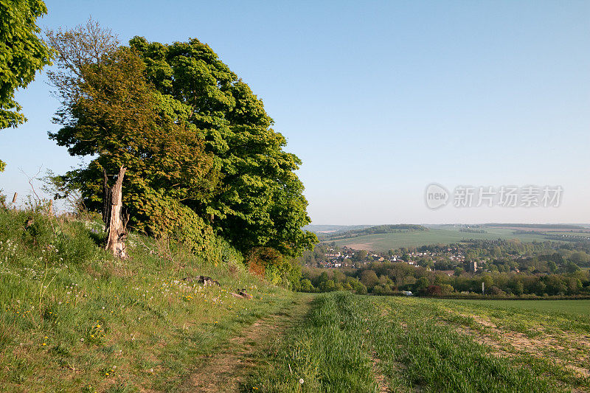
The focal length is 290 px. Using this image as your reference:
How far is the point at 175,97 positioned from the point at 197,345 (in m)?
15.9

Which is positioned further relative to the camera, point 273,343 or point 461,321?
point 461,321

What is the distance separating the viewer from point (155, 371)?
502cm

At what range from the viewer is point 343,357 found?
543 cm

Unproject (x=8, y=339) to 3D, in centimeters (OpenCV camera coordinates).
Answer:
(-422, 211, 431)

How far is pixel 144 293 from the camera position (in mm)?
8211

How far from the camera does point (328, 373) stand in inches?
185

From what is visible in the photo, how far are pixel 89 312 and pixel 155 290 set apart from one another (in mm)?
2908

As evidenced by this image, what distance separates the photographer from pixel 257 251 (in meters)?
24.0

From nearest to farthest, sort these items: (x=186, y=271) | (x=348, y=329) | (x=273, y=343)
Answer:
(x=273, y=343) → (x=348, y=329) → (x=186, y=271)

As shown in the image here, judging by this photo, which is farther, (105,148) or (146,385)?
(105,148)

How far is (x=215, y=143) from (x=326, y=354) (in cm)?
1434

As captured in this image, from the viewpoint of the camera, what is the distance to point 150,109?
12.4 meters

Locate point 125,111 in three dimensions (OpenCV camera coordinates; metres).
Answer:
(-6.44, -3.21, 11.07)

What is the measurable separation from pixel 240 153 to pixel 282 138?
3681mm

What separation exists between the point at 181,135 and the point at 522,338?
46.7 feet

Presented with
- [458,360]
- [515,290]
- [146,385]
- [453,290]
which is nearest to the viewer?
[146,385]

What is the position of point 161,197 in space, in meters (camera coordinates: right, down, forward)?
(-6.71, 0.04, 14.73)

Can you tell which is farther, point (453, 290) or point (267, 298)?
point (453, 290)

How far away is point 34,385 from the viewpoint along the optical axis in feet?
12.4

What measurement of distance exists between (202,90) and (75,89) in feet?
26.4

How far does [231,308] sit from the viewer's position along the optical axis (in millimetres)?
10156

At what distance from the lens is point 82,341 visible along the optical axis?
16.7 feet
